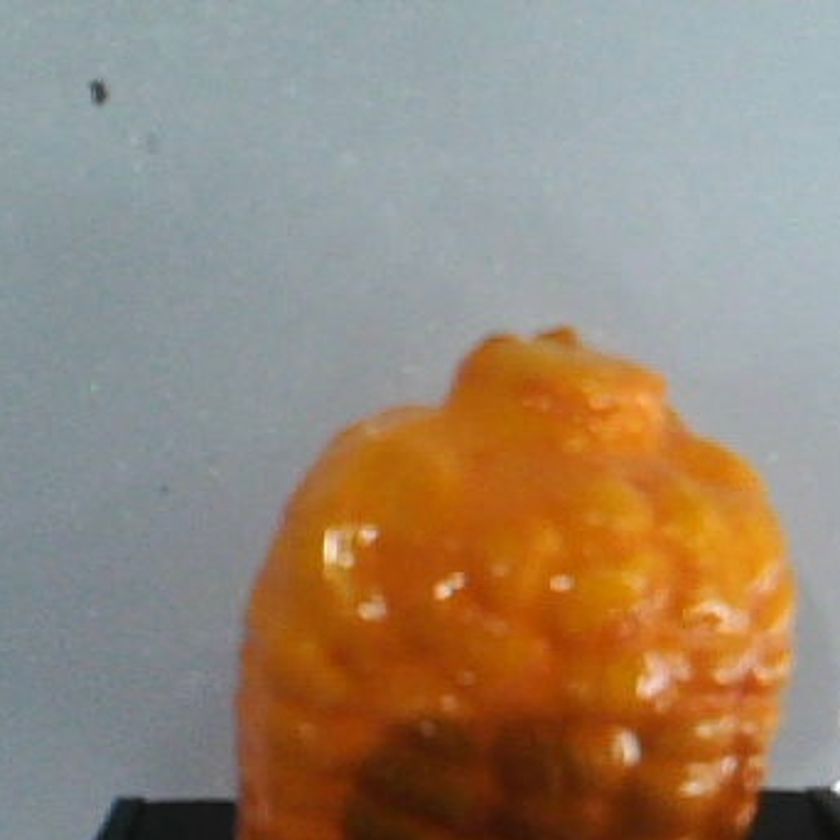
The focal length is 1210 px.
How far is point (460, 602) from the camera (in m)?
0.081
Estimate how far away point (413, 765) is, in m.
0.083
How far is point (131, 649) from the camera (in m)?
0.130
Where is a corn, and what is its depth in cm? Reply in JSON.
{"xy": [517, 664], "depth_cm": 8.1}
